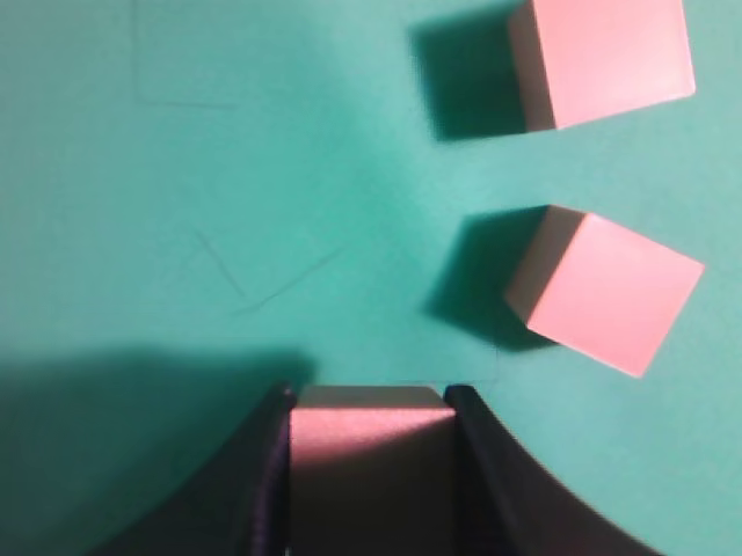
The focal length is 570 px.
Prompt: Is the small matte pinkish-red cube near (598, 289) neither right of the centre nor in the exact middle of the photo? Format: JSON
Response: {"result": "no"}

Prompt: If the image is revealed gradually from the bottom up, which of the pink-topped cube near (594, 58) or the small matte pinkish-red cube near (598, 289) appears last? Format: JSON
Response: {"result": "the pink-topped cube"}

